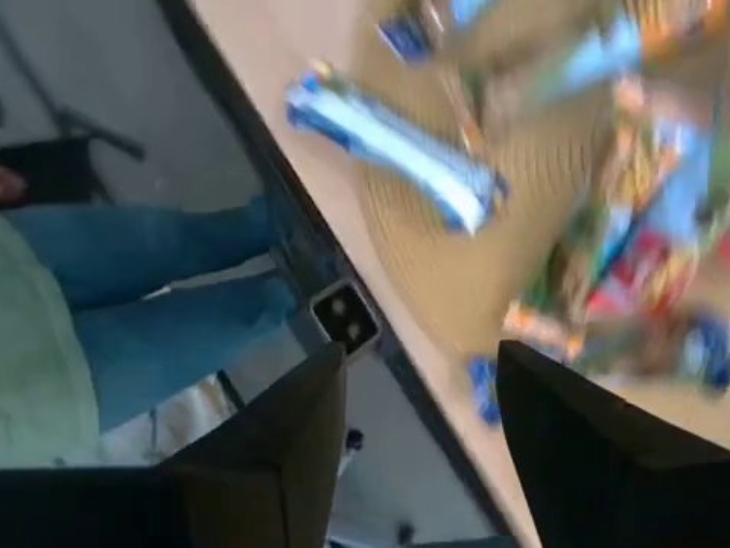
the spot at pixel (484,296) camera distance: 0.286 meters.
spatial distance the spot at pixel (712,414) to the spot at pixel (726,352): 0.044 meters.
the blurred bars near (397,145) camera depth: 0.257 meters.
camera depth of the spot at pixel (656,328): 0.229 meters.
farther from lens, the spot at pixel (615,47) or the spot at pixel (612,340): The spot at pixel (612,340).
